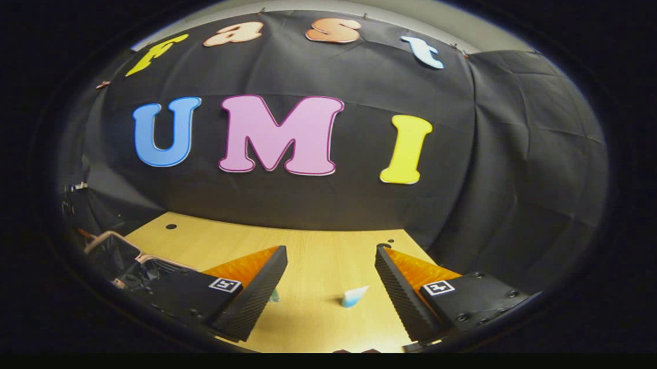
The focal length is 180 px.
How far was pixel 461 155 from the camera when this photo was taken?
584 mm

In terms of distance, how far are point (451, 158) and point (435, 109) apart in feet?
0.794

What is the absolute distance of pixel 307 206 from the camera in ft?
1.995

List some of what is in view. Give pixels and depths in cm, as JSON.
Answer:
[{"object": "table", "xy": [317, 256], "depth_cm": 53.4}]

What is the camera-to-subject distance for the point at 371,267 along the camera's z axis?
19.58 inches

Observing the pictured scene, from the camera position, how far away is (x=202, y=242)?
47.7cm

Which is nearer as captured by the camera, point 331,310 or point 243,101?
point 331,310

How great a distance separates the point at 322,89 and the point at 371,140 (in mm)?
239

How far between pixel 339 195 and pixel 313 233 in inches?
8.25

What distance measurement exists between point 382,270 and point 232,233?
640mm

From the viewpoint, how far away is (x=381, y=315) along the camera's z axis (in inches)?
11.32

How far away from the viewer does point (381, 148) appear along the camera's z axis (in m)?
0.544

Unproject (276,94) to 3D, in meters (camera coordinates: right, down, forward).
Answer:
(-0.152, -0.299, 0.430)

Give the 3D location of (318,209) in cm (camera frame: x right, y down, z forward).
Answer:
(-3.4, 9.9, 61.8)

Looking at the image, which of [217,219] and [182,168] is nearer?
[182,168]

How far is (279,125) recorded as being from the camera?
18.67 inches

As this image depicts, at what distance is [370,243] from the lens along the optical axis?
2.073ft

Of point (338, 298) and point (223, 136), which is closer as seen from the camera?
point (338, 298)
